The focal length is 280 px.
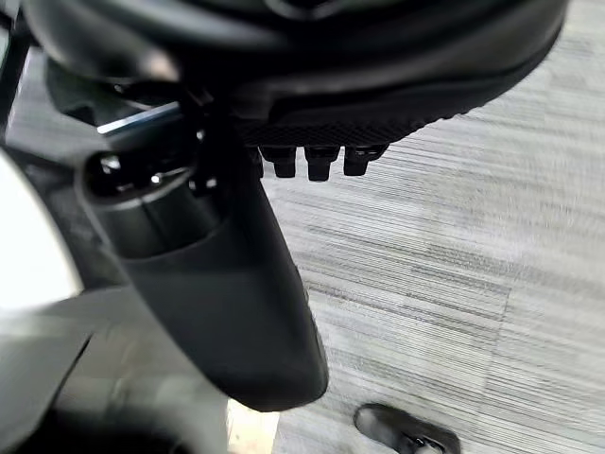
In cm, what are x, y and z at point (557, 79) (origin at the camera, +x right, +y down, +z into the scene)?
(49.1, -29.7, 54.3)

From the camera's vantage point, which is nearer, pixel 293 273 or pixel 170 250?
pixel 170 250

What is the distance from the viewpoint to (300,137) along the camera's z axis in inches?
3.03

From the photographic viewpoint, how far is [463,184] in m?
0.573

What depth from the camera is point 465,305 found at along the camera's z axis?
56.2 cm

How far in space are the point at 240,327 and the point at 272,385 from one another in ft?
0.089

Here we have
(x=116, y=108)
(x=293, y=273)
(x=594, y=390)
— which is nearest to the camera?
(x=116, y=108)

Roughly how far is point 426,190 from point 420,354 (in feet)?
1.087

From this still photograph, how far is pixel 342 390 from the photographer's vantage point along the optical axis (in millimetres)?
602

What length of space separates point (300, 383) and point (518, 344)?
62.9 cm

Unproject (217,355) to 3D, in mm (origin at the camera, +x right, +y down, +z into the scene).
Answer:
(-22, 32, 77)

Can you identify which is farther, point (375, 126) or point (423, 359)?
point (423, 359)

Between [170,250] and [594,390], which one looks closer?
[170,250]

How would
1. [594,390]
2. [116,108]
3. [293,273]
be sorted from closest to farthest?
[116,108], [293,273], [594,390]

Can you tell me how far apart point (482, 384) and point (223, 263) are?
0.669 m

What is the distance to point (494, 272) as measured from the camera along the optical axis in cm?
55.3

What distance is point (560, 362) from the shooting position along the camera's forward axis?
0.522 metres

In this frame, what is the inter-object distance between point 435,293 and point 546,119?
394 mm

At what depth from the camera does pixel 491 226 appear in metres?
0.559

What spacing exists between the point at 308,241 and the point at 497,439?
52.5cm

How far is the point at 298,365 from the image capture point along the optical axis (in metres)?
0.084

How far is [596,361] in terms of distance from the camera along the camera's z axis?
0.509 metres

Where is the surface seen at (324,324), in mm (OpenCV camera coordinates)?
(51, 195, 621)
